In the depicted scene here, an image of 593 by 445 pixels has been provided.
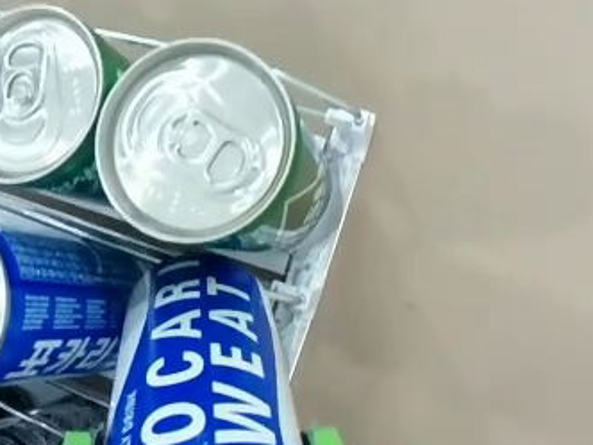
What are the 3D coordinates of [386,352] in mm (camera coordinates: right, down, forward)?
(41, 58, 283)

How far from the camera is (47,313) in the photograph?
0.18 m

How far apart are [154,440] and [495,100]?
0.23 m

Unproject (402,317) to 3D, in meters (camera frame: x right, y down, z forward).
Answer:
(0.048, 0.042, 0.284)

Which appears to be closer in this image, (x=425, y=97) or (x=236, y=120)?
(x=236, y=120)

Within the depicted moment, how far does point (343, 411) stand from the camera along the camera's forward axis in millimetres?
284

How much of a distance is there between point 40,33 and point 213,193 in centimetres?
7.0

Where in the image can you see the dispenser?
(338,168)

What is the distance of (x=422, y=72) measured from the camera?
0.29 meters

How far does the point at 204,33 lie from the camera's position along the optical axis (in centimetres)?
30.5

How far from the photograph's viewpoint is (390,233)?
0.29 metres

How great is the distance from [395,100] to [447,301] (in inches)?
3.66

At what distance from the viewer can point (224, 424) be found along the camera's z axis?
0.12 m

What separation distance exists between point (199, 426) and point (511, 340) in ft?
0.64

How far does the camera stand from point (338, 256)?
0.29 metres

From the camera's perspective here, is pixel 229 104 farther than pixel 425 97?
No

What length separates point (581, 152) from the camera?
27.7 cm
